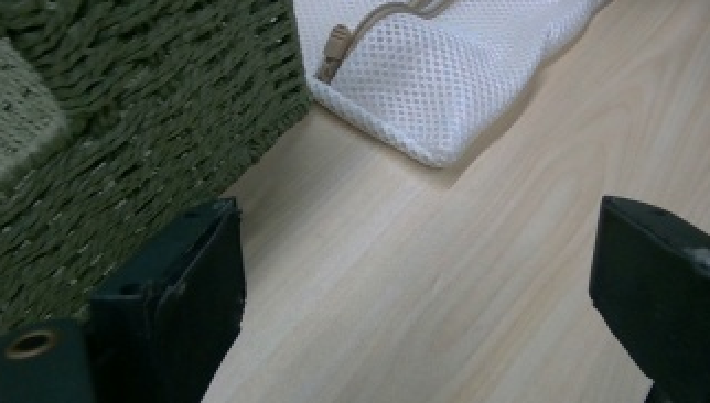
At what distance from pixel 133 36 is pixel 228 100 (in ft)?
0.152

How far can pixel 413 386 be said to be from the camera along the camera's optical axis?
0.163m

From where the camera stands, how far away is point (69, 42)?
11.9 centimetres

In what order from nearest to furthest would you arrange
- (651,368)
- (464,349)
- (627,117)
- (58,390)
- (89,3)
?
(58,390) → (651,368) → (89,3) → (464,349) → (627,117)

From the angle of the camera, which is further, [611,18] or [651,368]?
[611,18]

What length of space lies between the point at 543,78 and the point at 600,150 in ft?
0.162

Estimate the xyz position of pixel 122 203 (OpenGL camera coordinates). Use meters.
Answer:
(-0.076, -0.001, -0.160)

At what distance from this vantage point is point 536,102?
9.06 inches

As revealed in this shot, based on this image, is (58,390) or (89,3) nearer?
(58,390)

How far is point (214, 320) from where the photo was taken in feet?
0.281

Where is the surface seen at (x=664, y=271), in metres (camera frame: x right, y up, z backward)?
(0.050, -0.011, -0.074)

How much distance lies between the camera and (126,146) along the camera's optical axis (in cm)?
15.0

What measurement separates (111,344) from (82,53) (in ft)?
0.287

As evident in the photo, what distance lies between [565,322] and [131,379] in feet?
0.503

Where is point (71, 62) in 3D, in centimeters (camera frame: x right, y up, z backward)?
(-7.0, 3.5, -12.2)

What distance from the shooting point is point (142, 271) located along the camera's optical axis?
0.238ft

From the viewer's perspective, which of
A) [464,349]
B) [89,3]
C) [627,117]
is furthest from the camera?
[627,117]

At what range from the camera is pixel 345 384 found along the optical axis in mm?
164

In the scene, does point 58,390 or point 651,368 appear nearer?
point 58,390

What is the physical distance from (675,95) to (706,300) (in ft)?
0.705

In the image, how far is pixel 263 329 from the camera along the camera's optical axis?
0.571 ft

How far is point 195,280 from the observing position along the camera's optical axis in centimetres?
7.8

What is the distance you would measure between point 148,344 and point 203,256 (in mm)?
18
